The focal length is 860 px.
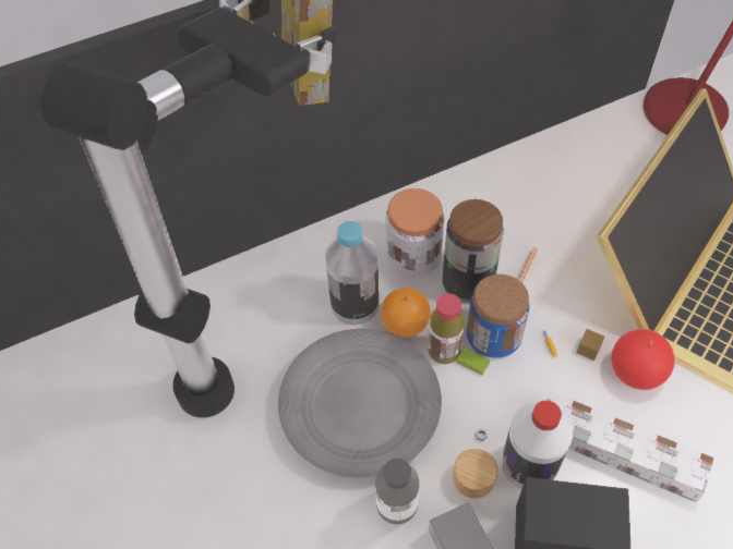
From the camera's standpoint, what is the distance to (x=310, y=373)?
109.0cm

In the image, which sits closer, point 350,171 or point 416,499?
point 416,499

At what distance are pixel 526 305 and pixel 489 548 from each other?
28.8 cm

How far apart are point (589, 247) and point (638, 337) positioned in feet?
0.64

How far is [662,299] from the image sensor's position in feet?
3.64

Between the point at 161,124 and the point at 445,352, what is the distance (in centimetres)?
51.2

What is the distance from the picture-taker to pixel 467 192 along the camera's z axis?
126.4 cm

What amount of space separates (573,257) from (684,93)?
367mm

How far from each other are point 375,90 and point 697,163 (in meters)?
0.50

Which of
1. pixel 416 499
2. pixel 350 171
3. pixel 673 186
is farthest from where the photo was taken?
pixel 350 171

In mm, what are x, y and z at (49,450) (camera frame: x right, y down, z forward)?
(-388, 216, 1054)

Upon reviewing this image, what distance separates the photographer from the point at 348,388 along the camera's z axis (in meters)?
1.08

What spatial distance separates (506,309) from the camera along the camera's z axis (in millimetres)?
1035

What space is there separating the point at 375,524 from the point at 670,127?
75.1cm

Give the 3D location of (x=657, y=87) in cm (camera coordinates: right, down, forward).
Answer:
(45.9, -29.5, 134.9)

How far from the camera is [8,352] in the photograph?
1.13 metres

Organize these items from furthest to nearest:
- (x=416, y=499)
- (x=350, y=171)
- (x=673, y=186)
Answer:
(x=350, y=171) > (x=673, y=186) > (x=416, y=499)

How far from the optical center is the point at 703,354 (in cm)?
108.8

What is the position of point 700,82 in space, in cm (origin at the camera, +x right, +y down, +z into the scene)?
(50.6, -29.1, 129.2)

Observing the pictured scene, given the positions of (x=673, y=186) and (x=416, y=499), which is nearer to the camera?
(x=416, y=499)

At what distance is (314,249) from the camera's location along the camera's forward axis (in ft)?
3.98

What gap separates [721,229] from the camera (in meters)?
1.20
